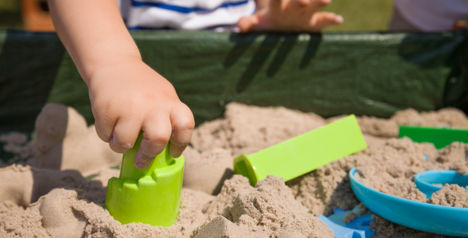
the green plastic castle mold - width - 0.054 m
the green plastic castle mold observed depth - 0.297 m
